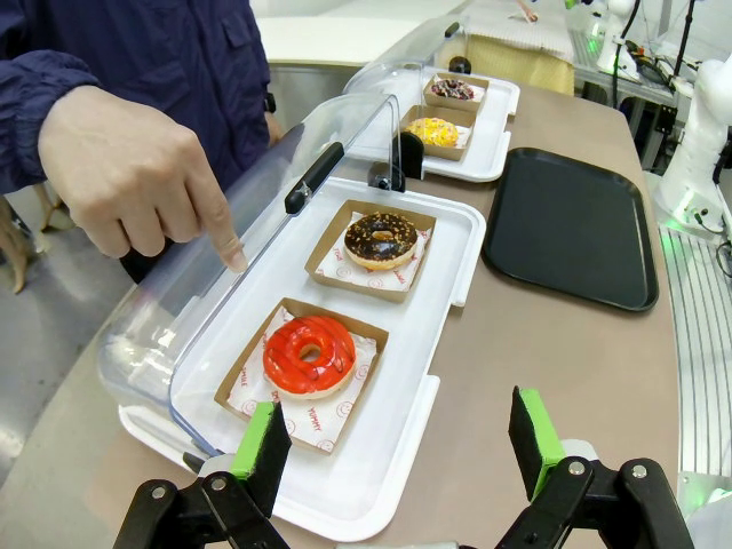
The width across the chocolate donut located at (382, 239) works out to 9.3 cm.
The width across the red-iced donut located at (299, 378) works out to 9.4 cm.
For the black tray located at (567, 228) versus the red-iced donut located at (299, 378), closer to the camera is the red-iced donut.
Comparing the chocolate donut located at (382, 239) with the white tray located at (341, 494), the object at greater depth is the chocolate donut.
